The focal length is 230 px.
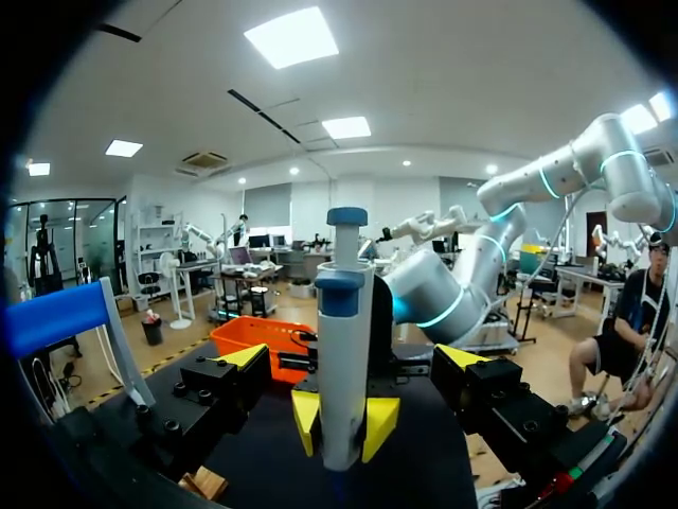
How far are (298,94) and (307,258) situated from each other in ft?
9.14

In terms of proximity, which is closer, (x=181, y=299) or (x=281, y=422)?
(x=281, y=422)

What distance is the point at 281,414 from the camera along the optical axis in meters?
0.34

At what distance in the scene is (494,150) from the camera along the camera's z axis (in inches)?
113.67

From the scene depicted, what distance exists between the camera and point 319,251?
165.22 inches

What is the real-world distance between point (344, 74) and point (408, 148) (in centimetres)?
197.7

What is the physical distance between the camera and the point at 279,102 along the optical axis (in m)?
1.93

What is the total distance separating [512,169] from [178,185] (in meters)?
7.08

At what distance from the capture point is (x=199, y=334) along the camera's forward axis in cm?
212.8

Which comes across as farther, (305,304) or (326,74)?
(305,304)

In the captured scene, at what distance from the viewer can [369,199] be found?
16.584 ft

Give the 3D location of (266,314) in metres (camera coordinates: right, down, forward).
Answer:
(-1.057, 0.622, 2.668)

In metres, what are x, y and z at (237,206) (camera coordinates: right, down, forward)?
(-3.234, -1.702, 5.764)

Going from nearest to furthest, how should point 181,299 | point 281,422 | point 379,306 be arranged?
1. point 379,306
2. point 281,422
3. point 181,299

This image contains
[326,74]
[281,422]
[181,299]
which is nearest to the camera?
[281,422]

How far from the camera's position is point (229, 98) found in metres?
1.62

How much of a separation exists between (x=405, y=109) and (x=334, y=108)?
85.5 centimetres

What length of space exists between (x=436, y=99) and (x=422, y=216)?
4.679 ft

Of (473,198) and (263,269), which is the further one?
(473,198)

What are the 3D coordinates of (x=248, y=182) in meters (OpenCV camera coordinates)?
(-2.578, -2.090, 5.031)

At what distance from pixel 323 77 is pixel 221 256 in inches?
94.31

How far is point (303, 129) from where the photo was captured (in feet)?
8.96

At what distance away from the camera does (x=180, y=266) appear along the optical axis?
95.00 inches
